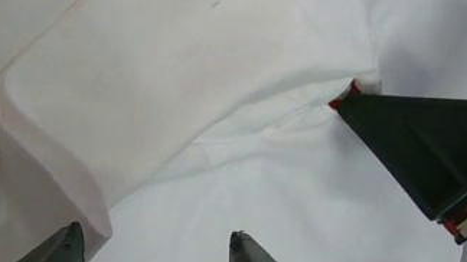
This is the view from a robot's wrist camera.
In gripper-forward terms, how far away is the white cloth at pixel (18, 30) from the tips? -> Approximately 7.4cm
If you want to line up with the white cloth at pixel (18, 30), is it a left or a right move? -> Left
